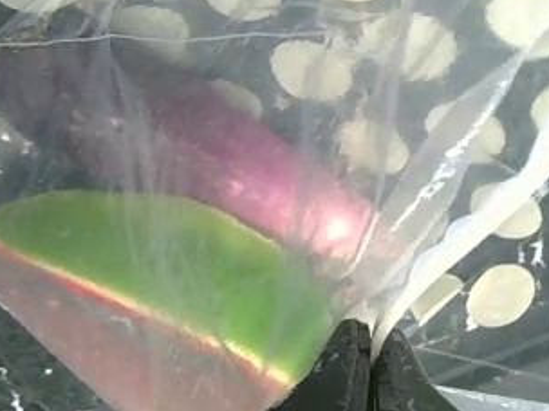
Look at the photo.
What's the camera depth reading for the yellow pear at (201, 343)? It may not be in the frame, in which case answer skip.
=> skip
Check whether the camera can see a watermelon slice. (yes/no)
=> Yes
Can the camera see the purple vegetable right now? (yes/no)
=> Yes
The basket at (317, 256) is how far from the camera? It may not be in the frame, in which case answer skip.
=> skip
Distance, the spot at (165, 341) to the spot at (167, 255)?
=> 0.020 meters
Distance of the spot at (186, 298) from the lens?
=> 0.169 meters
